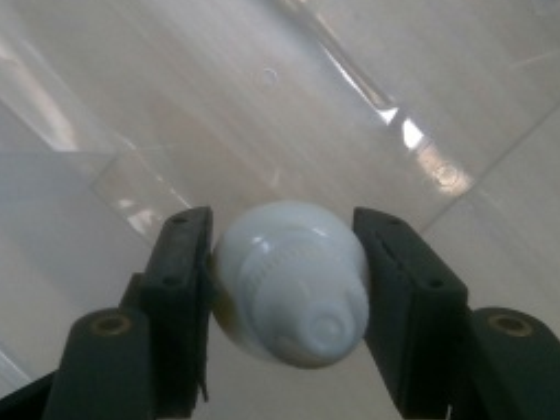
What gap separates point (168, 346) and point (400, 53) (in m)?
0.126

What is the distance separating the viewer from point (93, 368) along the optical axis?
0.192 feet

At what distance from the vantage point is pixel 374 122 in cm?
16.3

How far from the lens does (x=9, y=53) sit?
0.153 m

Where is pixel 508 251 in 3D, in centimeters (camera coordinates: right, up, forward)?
(7.9, -1.5, 17.3)

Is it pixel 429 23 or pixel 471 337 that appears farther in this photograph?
pixel 429 23

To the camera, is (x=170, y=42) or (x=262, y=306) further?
(x=170, y=42)

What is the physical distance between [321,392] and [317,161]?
8.5 centimetres

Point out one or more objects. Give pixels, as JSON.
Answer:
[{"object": "clear box floor", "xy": [102, 82]}]

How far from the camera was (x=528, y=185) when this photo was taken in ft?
0.557

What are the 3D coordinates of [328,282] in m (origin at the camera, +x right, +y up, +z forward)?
(0.007, -0.011, 0.075)

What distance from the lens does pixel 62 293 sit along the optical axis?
16.7 cm

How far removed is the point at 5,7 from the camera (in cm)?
15.1

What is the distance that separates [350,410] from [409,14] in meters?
0.140

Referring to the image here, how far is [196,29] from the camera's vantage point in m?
0.155

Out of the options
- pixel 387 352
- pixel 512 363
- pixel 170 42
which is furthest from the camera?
pixel 170 42

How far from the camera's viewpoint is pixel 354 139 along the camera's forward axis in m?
0.164

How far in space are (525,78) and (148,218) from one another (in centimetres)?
13.5
